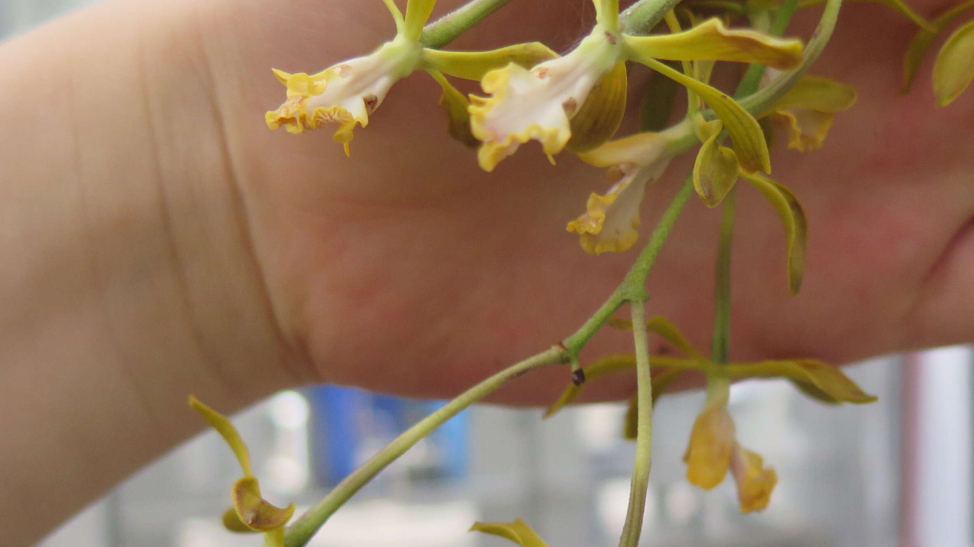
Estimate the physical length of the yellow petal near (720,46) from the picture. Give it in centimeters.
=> 3
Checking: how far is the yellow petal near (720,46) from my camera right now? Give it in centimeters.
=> 23
